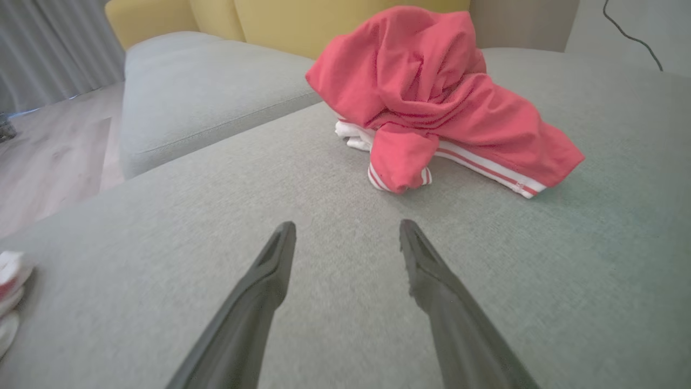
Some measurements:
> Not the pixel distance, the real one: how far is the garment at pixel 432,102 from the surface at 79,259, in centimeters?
About 32.2 centimeters
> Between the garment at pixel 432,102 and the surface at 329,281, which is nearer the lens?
The surface at 329,281
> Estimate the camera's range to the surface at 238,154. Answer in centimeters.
About 31.3 centimeters
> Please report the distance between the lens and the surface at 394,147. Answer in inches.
About 7.8 inches
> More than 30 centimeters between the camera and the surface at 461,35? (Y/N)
N
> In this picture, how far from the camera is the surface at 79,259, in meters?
About 0.217 meters
